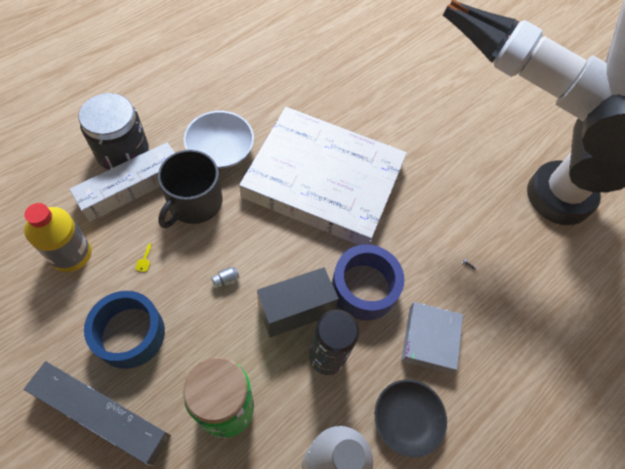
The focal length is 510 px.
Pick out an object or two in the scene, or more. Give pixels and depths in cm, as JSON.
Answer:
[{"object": "box", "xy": [323, 176], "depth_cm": 81.8}, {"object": "plug", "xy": [226, 277], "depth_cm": 74.1}, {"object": "bowl", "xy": [410, 418], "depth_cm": 68.8}]

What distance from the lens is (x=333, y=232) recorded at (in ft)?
2.640

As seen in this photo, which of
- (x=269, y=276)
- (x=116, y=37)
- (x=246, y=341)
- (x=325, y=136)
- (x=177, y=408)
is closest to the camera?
(x=177, y=408)

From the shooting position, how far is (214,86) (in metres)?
0.938

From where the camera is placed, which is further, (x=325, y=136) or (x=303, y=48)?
(x=303, y=48)

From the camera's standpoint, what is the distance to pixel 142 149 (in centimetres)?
82.7

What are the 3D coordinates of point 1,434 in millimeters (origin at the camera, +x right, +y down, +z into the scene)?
(-399, 256, 648)

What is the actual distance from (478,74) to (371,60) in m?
0.212

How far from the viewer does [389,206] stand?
845 mm

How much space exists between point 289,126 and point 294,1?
364mm

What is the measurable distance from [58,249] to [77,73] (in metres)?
0.404

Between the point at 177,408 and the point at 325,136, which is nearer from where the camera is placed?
the point at 177,408

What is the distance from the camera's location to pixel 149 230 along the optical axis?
795 mm

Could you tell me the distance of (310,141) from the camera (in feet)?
2.783

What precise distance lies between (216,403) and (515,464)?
0.415m

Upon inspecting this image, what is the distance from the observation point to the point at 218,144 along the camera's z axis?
874 millimetres

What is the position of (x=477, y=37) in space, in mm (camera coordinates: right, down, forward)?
(202, -242, 620)

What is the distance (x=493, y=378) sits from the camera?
28.53 inches
